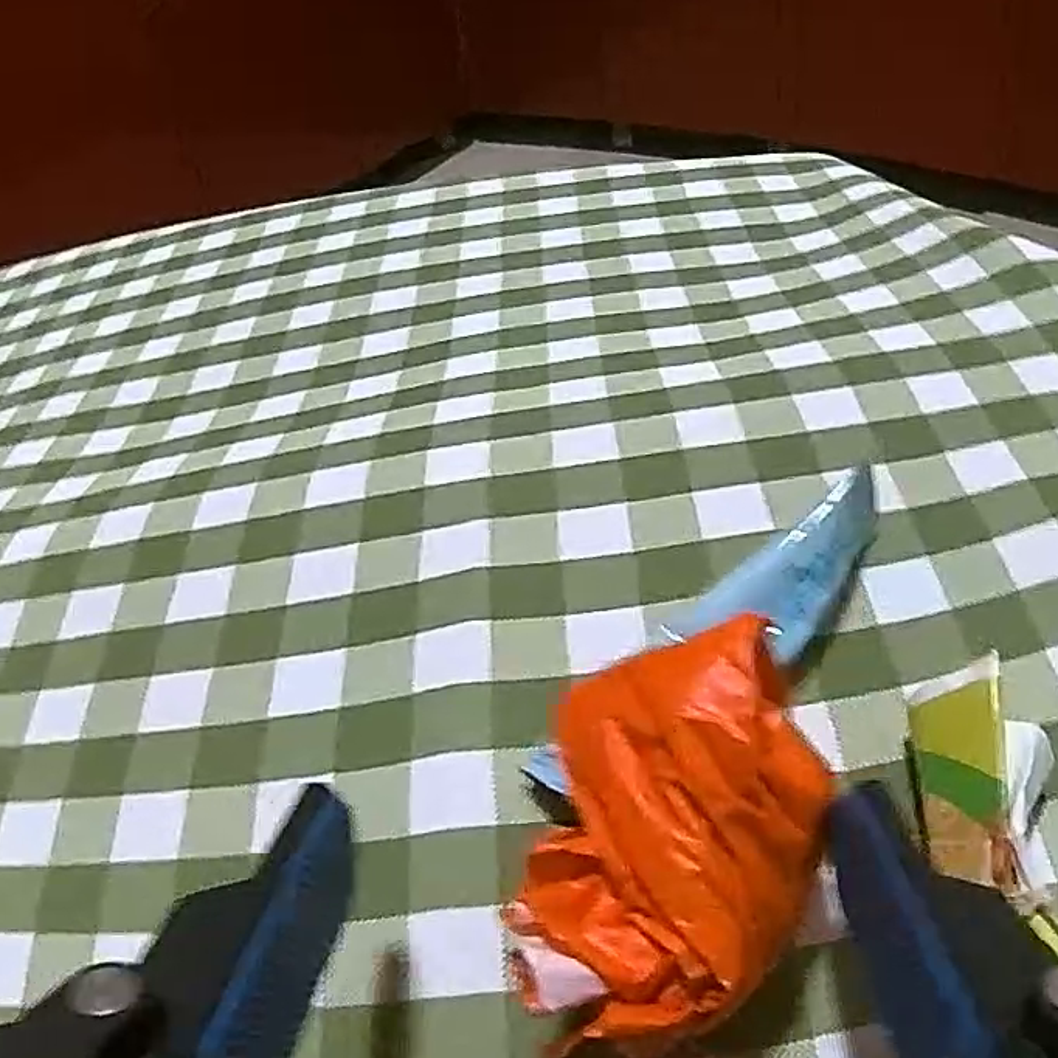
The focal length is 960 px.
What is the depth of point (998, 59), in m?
1.31
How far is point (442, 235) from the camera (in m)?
0.34
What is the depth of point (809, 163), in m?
0.36
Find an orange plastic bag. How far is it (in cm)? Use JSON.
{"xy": [677, 881], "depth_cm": 10.8}
